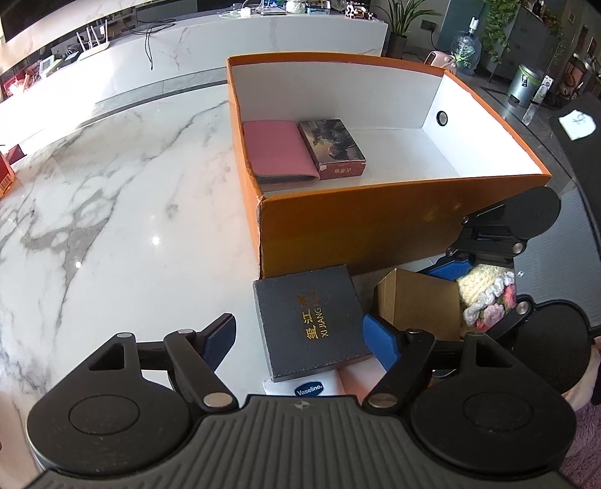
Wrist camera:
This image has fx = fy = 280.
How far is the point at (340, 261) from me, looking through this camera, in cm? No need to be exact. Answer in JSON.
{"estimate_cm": 21}

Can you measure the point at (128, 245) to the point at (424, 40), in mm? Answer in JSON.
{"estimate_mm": 2555}

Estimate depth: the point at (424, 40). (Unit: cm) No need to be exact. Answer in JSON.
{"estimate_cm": 167}

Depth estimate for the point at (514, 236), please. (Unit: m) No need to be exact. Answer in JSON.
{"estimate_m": 0.15}

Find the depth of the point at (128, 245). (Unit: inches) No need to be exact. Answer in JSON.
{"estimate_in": 9}

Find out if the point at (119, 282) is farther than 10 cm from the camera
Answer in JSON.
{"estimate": true}

